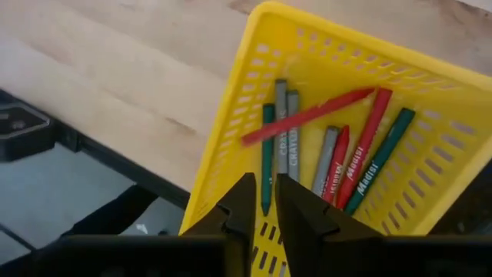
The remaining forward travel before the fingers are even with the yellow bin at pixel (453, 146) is 1 cm.
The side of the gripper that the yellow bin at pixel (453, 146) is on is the right.
